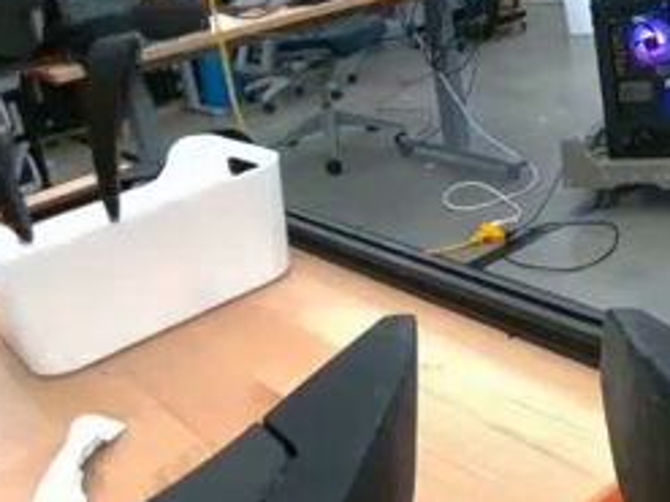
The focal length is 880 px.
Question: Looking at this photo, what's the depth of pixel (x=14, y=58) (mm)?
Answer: Pixel (x=14, y=58) sits about 394 millimetres away.

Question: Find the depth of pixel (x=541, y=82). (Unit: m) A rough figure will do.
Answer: That's 4.25 metres.

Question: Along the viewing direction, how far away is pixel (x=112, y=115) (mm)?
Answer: It's about 422 millimetres away.

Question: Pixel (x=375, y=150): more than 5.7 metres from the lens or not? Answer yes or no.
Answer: no

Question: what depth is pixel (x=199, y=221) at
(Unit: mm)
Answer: About 565 millimetres from the camera.

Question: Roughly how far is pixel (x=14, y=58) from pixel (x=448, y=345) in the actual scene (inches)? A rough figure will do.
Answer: I'd say 10 inches.

